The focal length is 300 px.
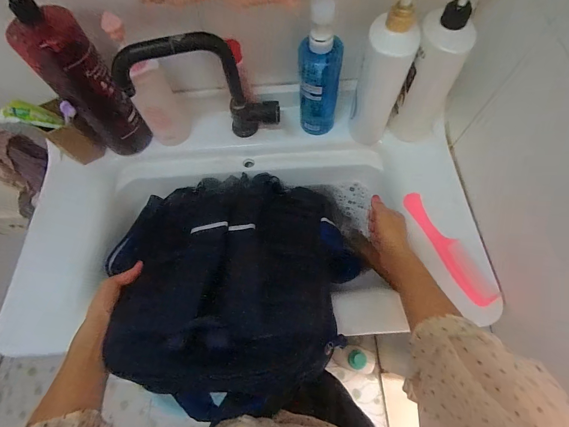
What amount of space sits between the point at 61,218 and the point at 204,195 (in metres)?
0.270

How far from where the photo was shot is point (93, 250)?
60.8 centimetres

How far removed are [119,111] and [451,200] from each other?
614 millimetres

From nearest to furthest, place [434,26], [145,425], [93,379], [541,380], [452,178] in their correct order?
[541,380]
[93,379]
[434,26]
[452,178]
[145,425]

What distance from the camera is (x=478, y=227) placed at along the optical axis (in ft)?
1.700

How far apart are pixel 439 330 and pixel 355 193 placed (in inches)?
15.11

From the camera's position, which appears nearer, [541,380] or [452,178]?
[541,380]

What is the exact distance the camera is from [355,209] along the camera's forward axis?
64.2 centimetres

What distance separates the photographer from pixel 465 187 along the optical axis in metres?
0.550

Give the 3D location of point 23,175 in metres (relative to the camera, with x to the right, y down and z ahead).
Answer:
(-0.547, -0.081, 0.627)

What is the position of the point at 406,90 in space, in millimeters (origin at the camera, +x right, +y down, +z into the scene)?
(210, -212, 515)

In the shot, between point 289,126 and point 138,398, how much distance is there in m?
1.296

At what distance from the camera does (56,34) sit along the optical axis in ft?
1.334

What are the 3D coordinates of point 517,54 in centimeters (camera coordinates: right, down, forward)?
(32.8, -22.4, 42.0)

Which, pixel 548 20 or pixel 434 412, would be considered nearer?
pixel 434 412

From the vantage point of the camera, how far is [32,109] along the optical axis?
1.720 ft

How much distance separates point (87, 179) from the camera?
0.600 m

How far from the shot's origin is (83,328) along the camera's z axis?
387 mm

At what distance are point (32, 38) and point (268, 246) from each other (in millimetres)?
449

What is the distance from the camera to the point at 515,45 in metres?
0.421

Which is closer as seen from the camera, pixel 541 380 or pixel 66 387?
pixel 541 380

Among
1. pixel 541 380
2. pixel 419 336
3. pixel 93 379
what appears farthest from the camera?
pixel 93 379

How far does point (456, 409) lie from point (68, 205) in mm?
674
